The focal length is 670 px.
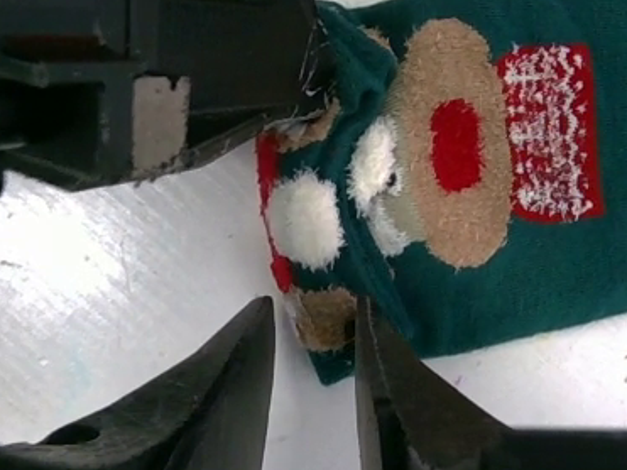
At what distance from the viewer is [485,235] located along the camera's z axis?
153mm

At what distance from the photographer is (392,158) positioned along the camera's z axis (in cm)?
14.9

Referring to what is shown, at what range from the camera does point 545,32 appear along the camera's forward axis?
151mm

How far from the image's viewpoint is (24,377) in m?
0.162

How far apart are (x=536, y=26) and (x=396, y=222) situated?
0.183 feet

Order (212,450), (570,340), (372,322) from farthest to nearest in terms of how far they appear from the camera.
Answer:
(570,340)
(372,322)
(212,450)

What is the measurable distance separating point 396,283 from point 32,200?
0.088m

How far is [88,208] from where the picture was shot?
0.160 metres

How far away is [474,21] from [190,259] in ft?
0.285

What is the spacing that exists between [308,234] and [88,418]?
0.074m

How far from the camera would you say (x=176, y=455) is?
71mm

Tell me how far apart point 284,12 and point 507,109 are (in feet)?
0.198

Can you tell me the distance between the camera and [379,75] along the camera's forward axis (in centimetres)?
14.7

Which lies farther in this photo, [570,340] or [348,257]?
[570,340]

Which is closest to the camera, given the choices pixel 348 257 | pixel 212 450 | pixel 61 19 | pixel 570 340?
pixel 61 19

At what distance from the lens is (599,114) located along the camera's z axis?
15.3 cm

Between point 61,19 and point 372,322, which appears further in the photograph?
point 372,322

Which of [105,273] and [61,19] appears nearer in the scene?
[61,19]

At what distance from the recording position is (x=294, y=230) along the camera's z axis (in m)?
0.149

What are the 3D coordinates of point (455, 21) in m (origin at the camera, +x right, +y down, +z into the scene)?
(0.032, -0.049, 0.150)

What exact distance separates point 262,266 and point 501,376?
6.8 cm

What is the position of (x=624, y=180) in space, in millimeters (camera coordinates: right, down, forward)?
(73, -13, 154)

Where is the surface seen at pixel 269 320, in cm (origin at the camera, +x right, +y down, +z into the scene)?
(-1.0, 1.9, 14.7)
